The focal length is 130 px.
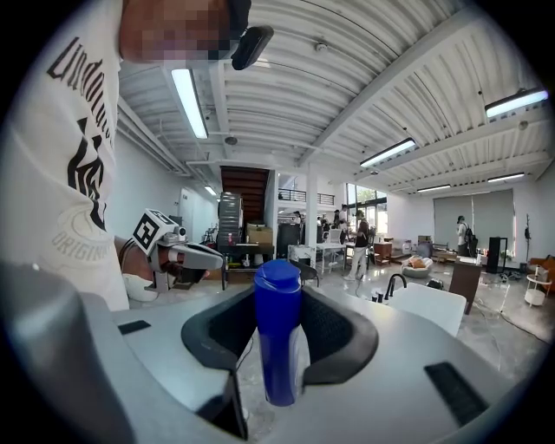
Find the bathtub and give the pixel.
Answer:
(427,306)

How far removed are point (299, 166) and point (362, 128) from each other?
64.73 inches

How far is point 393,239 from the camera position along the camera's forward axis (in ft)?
17.128

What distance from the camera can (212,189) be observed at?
14.955 ft

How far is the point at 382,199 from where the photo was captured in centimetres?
546.8

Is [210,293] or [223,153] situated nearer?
[210,293]

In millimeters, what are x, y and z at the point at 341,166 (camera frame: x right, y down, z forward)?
(1701, -1548, 3270)

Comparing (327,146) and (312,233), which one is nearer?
(327,146)

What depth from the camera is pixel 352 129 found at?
6.052ft

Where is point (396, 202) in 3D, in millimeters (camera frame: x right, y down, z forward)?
(5598, -934, 5007)

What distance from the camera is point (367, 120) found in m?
1.553

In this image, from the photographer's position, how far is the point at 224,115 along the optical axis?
147.0 cm

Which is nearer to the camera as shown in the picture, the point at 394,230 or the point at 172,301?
the point at 172,301

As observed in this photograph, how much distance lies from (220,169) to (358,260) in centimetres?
412.0

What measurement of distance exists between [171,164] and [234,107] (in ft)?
6.456

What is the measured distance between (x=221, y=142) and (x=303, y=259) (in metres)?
3.018

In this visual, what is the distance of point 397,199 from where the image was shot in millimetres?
4937

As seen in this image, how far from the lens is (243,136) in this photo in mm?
2217

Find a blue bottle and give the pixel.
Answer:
(277, 334)
